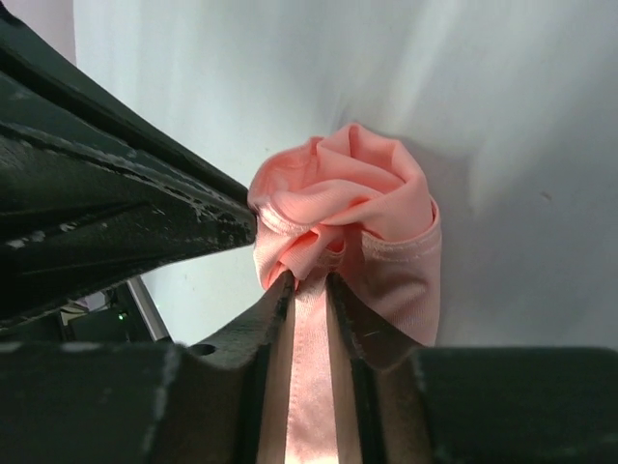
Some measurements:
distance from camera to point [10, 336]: 35.4 cm
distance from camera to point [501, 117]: 10.9 cm
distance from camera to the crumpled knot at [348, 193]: 11.7 cm
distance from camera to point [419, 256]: 11.7 cm
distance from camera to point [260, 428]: 6.4 cm
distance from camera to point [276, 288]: 12.1 cm
